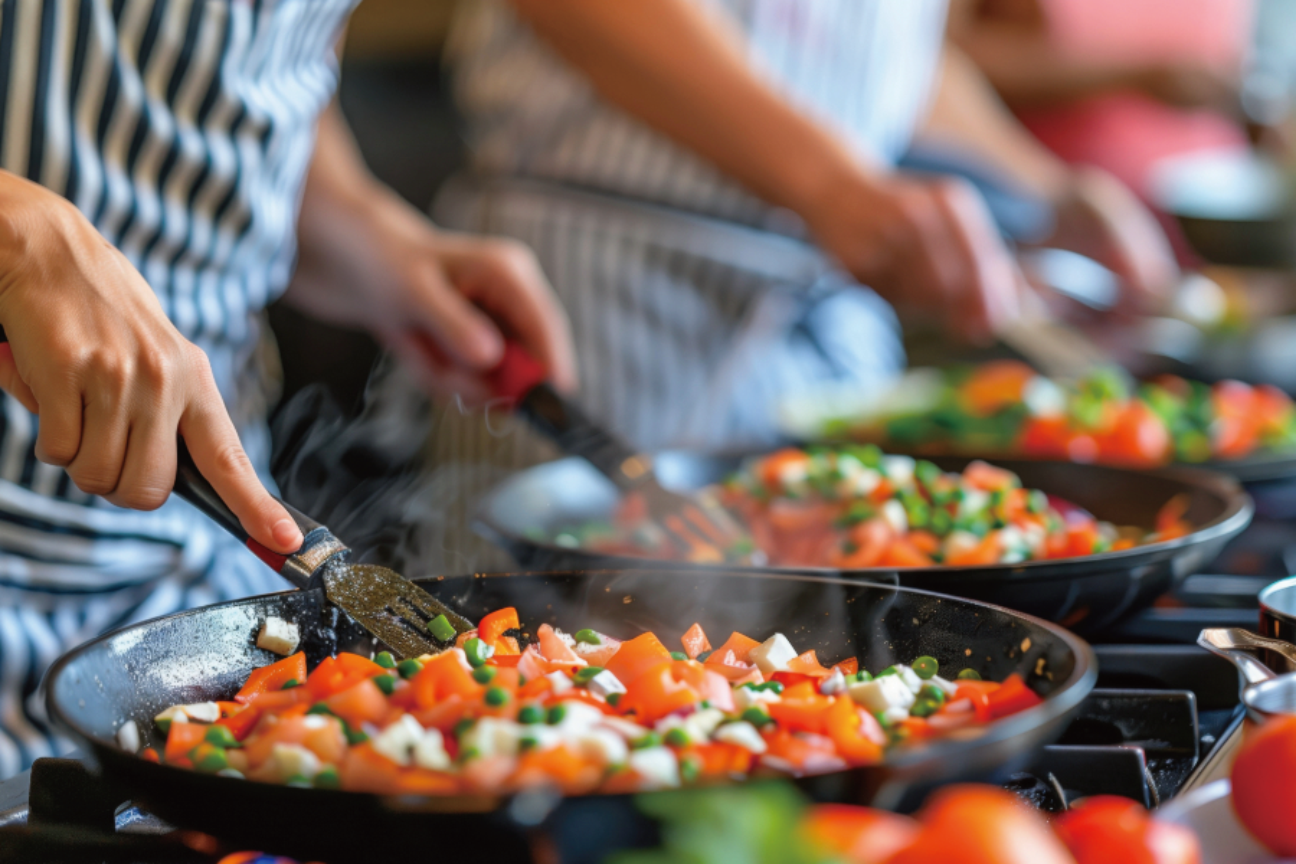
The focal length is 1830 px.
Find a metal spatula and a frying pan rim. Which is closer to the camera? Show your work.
Metal spatula: at (340, 576), depth ≈ 59.0 cm
Frying pan rim: at (899, 762), depth ≈ 44.6 cm
Comparison: 44.6 < 59.0
Closer: frying pan rim
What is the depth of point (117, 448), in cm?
57.2
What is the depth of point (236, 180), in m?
0.803
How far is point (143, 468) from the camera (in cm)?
57.3
